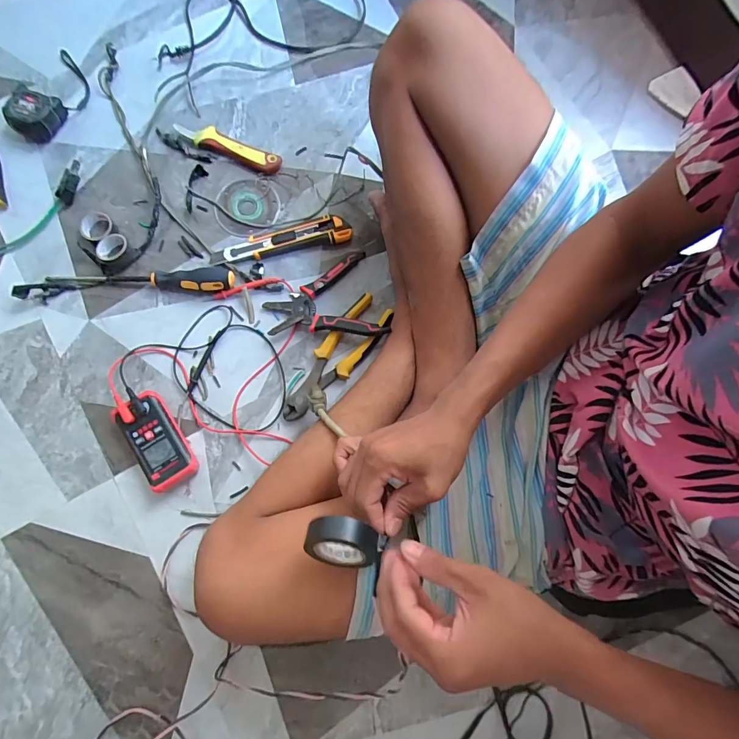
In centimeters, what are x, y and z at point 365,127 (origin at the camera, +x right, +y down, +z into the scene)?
(-0.7, -36.8, 65.7)

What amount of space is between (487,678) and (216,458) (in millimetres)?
390

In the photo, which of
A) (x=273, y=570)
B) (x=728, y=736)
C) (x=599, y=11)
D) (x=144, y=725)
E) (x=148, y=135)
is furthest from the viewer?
(x=599, y=11)

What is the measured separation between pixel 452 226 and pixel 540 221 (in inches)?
3.45

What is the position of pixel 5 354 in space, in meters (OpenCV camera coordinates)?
(-0.484, -0.019, 0.532)

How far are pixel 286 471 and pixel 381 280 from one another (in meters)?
0.31

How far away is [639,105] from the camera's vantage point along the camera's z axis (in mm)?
714

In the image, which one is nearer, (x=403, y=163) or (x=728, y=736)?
(x=728, y=736)

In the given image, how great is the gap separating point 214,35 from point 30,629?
855 millimetres

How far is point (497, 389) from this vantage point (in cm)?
36.1

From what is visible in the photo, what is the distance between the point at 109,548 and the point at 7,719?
0.21 meters

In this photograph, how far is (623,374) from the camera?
1.227ft

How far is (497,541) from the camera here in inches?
15.48

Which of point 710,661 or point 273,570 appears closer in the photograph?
point 273,570

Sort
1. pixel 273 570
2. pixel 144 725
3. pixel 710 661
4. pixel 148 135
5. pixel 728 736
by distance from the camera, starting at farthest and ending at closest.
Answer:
1. pixel 148 135
2. pixel 710 661
3. pixel 144 725
4. pixel 273 570
5. pixel 728 736

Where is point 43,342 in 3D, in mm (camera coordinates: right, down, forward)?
(-436, -35, 539)

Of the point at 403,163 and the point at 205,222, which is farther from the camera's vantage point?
the point at 205,222

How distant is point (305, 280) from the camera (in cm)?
58.8

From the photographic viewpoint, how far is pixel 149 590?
483mm

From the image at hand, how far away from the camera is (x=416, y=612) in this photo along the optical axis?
11.05 inches

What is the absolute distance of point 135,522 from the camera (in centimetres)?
49.9

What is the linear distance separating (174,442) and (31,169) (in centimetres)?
46.7

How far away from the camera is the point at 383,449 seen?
331mm
